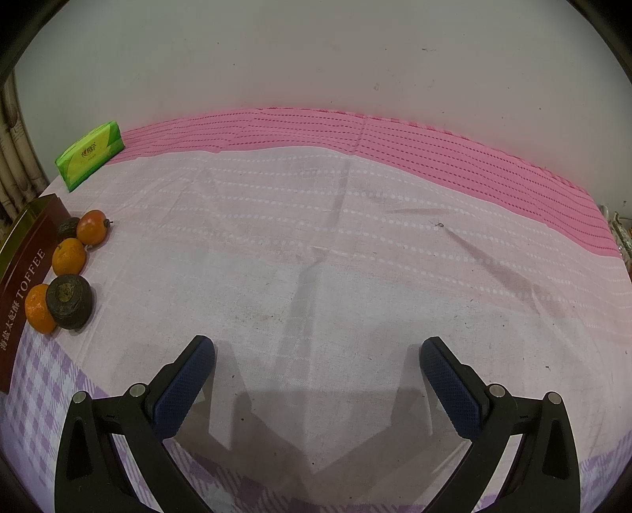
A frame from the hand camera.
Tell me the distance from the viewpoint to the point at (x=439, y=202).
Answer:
16.5 cm.
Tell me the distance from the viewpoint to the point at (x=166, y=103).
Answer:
30.9 cm.
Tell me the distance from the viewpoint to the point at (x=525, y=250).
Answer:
14.3 cm.
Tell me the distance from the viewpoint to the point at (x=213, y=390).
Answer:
9.6 cm.
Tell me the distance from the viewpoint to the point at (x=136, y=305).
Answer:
12.0 cm.
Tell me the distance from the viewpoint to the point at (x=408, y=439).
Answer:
8.2 cm.
